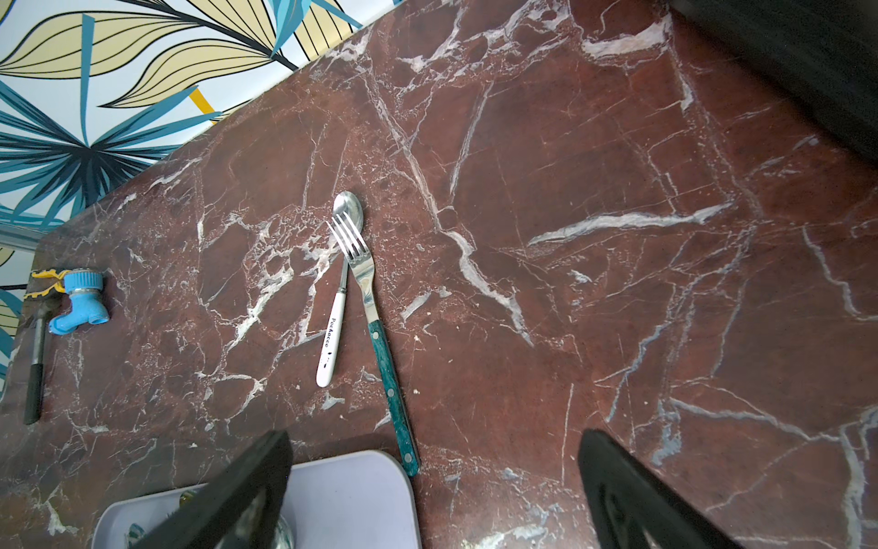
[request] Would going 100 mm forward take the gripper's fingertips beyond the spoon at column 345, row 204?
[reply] no
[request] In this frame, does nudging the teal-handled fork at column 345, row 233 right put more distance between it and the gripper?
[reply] no
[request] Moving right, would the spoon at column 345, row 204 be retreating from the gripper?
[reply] no
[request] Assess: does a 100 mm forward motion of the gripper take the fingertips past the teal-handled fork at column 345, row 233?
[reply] no
